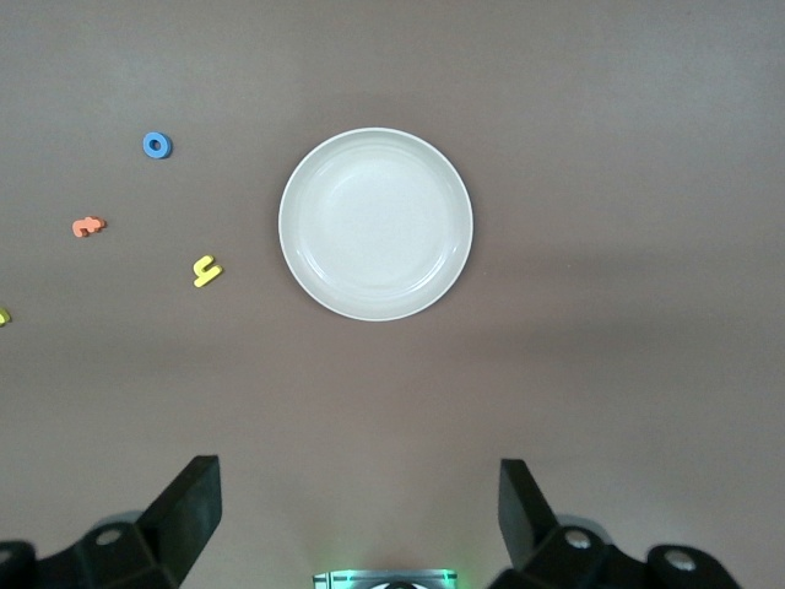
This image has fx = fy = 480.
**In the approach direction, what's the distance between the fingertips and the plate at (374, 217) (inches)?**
approximately 13.9 inches

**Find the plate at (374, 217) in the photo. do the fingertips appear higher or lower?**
lower

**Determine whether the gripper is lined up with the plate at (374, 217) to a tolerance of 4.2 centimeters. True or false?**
false

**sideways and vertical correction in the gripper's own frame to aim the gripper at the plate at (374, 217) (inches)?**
0.3 inches left, then 4.0 inches up

